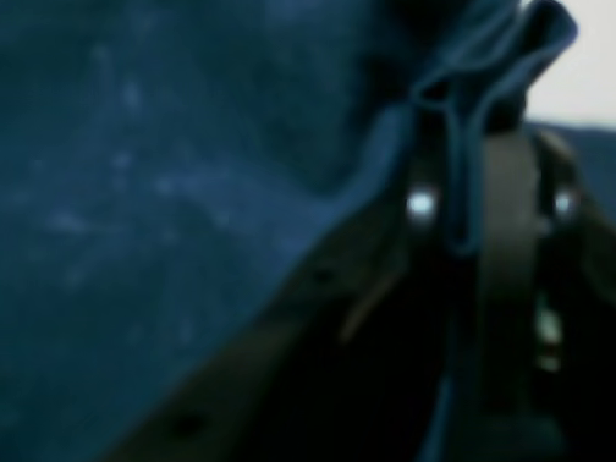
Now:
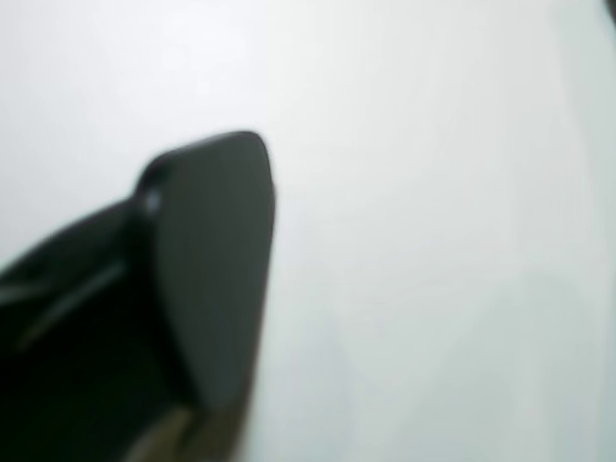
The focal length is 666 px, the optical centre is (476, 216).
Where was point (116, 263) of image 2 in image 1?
on the gripper
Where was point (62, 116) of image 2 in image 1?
out of view
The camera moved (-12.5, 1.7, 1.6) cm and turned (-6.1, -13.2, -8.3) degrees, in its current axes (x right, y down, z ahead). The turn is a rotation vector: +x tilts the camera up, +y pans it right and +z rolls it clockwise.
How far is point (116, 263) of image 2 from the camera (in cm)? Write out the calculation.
Same point in image 1: it moves with the camera, so can't triangulate
Depth: about 6.9 cm
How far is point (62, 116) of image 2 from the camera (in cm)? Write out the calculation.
Same point in image 1: out of view, so can't triangulate
Depth: about 11.8 cm
